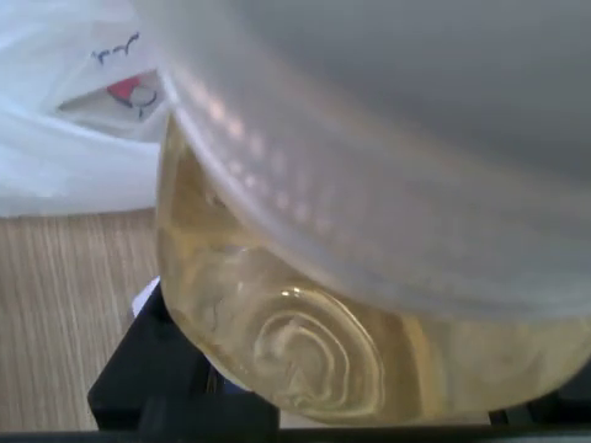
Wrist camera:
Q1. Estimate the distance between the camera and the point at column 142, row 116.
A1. about 0.340 m

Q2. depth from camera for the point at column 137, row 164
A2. about 0.244 m

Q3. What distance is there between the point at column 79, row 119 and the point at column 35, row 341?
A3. about 0.162 m

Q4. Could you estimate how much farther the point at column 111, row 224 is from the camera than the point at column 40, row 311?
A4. about 0.049 m

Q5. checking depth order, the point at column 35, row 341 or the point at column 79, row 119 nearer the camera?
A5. the point at column 35, row 341

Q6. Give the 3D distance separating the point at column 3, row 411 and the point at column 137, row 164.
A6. about 0.152 m

